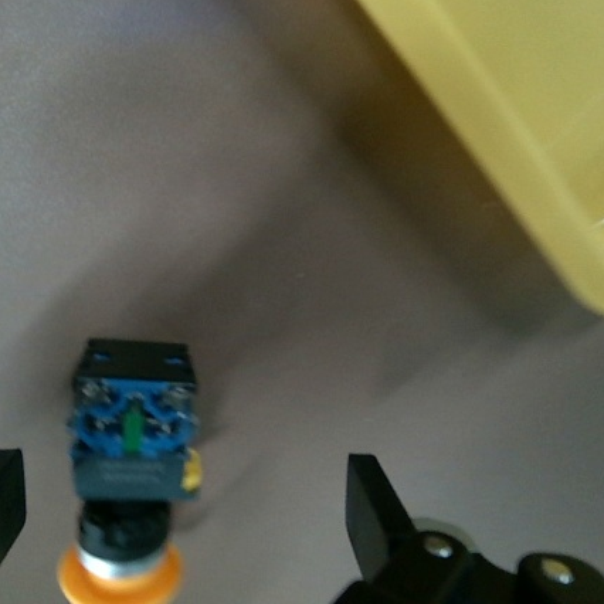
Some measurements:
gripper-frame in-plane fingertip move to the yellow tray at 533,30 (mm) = right by 103, then up by 130
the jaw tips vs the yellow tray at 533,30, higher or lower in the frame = lower
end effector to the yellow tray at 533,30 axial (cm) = 1.4
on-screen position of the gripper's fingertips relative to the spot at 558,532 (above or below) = above
